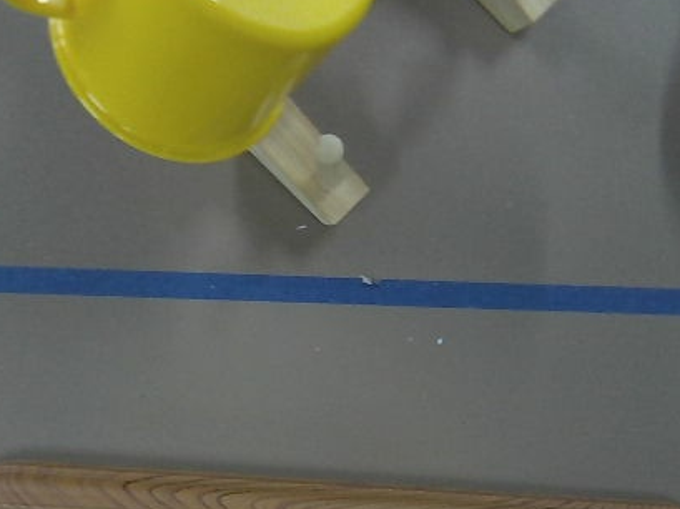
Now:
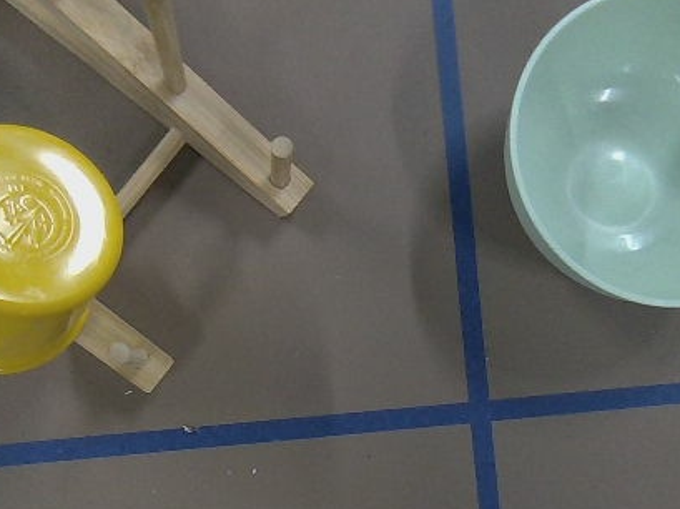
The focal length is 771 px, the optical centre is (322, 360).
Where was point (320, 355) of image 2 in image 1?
[536, 210]
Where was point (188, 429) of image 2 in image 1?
[367, 281]
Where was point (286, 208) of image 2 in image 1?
[530, 16]
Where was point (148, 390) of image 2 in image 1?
[333, 221]
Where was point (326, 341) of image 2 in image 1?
[546, 194]
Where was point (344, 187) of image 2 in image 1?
[593, 5]
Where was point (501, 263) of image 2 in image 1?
out of view
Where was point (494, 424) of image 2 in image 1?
out of view
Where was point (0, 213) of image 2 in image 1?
out of view
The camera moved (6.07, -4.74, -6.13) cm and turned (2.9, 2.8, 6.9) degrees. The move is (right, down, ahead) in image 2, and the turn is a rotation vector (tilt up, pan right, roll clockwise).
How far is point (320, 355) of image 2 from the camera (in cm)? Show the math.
In image 1: (536, 210)
Lens distortion: small
Corrected for the turn = (536, 210) rotated by (-2.9, -2.8, -6.9) degrees = (478, 230)
Disparity in x = 478 − 320 = 158 px
Pixels from centre = 478 − 322 = 156 px
Depth = (focal length × move right − pixels from centre × move ahead) / disparity = (771 × 6.07 − 156 × (-6.13)) / 158 = (4679.97 − (-956.28)) / 158 = 5636.25 / 158 = 35.7 cm
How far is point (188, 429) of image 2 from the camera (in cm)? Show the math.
In image 1: (367, 281)
Lens distortion: small
Corrected for the turn = (367, 281) rotated by (-2.9, -2.8, -6.9) degrees = (322, 318)
Disparity in x = 322 − 188 = 134 px
Pixels from centre = 322 − 322 = 0 px
Depth = (focal length × move right − pixels from centre × move ahead) / disparity = (771 × 6.07 − 0 × (-6.13)) / 134 = (4679.97 − 0) / 134 = 4679.97 / 134 = 34.9 cm
